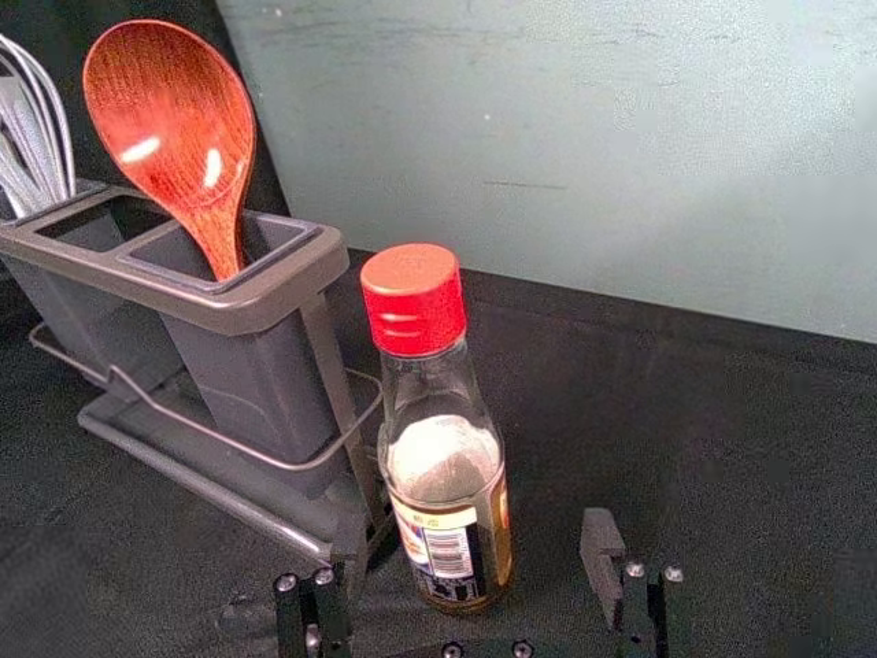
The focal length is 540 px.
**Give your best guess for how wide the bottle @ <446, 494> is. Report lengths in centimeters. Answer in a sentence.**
The bottle @ <446, 494> is roughly 4.1cm across.

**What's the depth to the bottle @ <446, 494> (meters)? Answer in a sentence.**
From the lens, the bottle @ <446, 494> is about 0.188m away.

